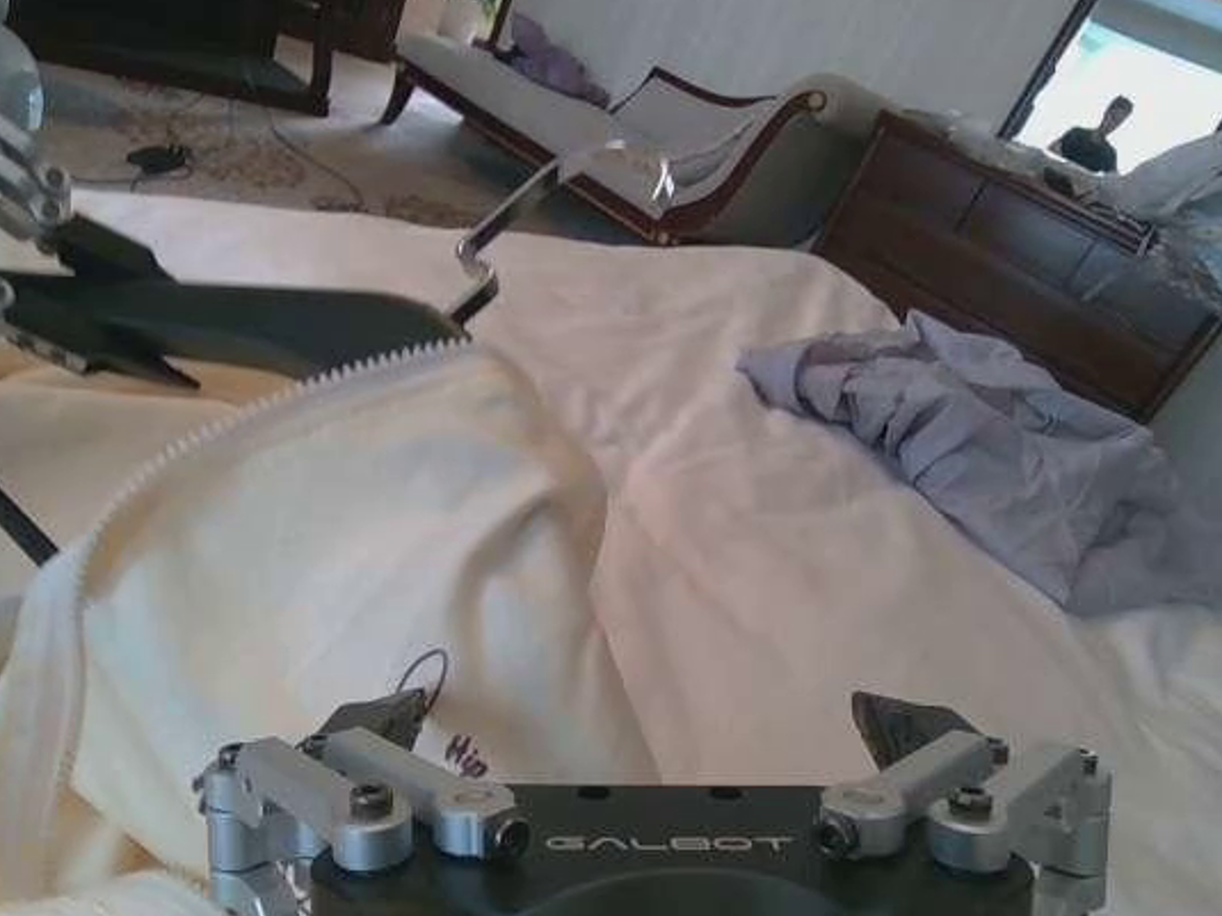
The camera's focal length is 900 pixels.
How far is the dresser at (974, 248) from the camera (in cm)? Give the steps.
Physical size ~ 112.2 cm
Edge pixels: (846, 191), (1202, 351)
Size in pixels = sqrt((1202 - 846)**2 + (351 - 191)**2) = 390 px
Distance from the camera = focal length * physical size / size in pixels = 900 * 112.2 / 390 = 258.9 cm
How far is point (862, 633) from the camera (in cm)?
56.7
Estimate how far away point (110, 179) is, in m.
2.21
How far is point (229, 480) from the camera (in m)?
0.24
